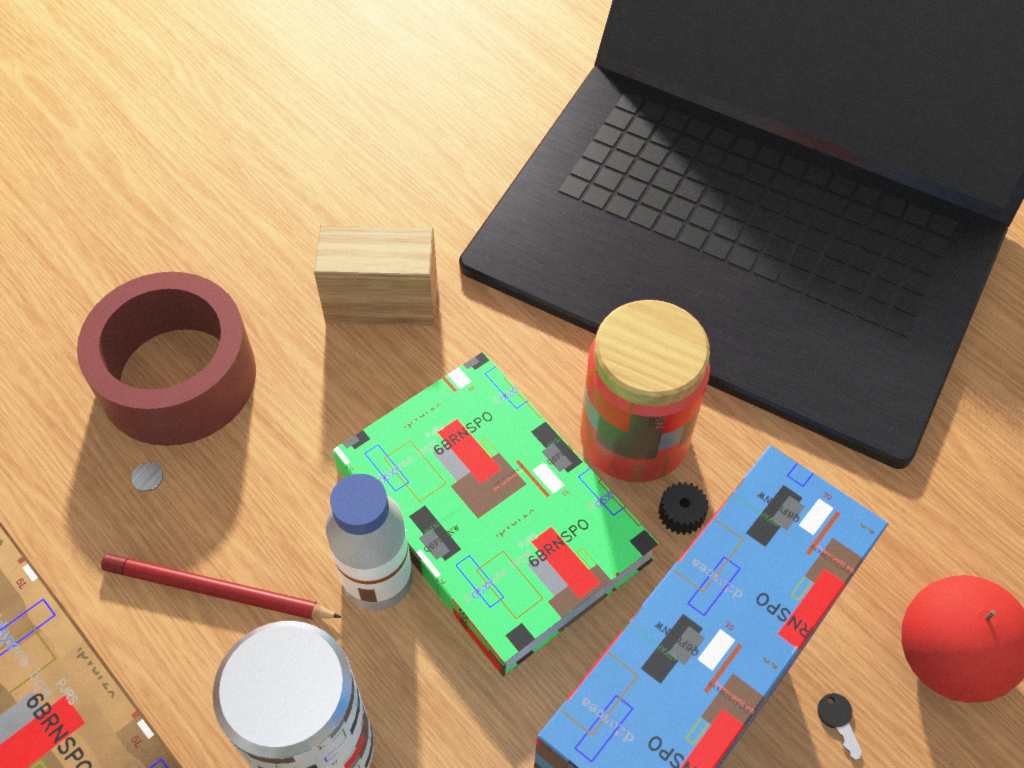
Prompt: When you look at this picture and think about how far things are from the camera, which would you say is nearer, the block at pixel [377, 275] or the can at pixel [292, 700]?
Response: The can

Prompt: Next, the distance between the block at pixel [377, 275] and the can at pixel [292, 700]. Answer in centimeters.
Response: 30.1 cm

Prompt: Which is nearer to the camera, would you say: the spot at [259, 484] or the spot at [285, 707]?
Response: The spot at [285, 707]

Prompt: Can you tell me which is farther away, the jar at pixel [644, 390] or the spot at [566, 712]?
Response: The jar at pixel [644, 390]

Prompt: Please report the distance between the lens and the spot at [228, 328]. Answer in centimeters.
Response: 75.3 cm

